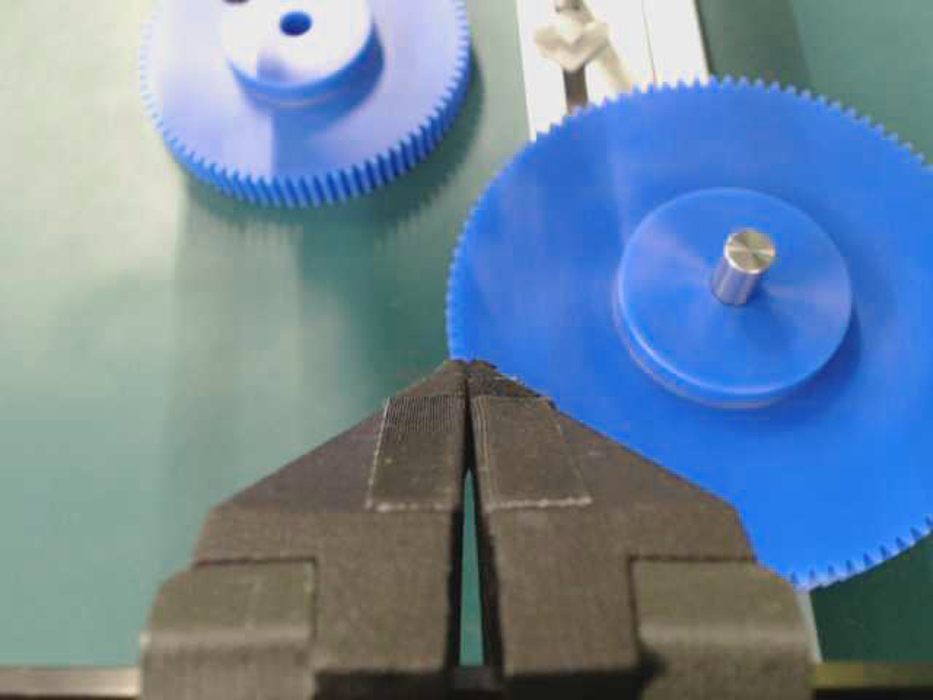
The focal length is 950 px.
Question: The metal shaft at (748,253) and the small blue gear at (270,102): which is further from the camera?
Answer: small blue gear

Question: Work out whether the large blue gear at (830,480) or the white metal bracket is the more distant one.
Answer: white metal bracket

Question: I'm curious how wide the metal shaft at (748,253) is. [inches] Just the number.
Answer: 0.4

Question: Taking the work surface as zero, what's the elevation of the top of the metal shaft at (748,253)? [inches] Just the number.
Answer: 3.2

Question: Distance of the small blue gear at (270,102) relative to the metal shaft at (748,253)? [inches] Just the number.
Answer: 7.1

